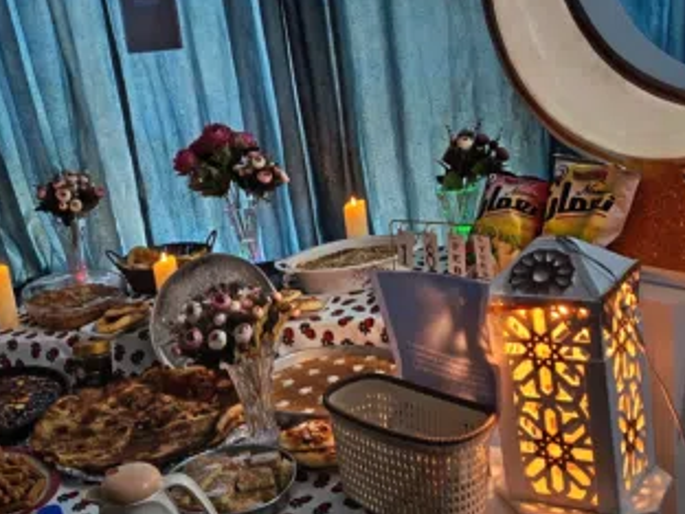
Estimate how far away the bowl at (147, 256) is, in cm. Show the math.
Edges: (106, 256), (217, 234)
True size ≈ 27.6 cm
Size in pixels = √((217 - 106)² + (256 - 234)²) = 113 px
Focal length ≈ 970 px
Distance from the camera = focal length · true size / size in pixels = 970 · 27.6 / 113 = 236.9 cm
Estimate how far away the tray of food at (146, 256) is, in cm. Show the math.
Edges: (106, 256), (217, 234)
True size ≈ 27.6 cm
Size in pixels = √((217 - 106)² + (256 - 234)²) = 113 px
Distance from the camera = focal length · true size / size in pixels = 970 · 27.6 / 113 = 236.9 cm
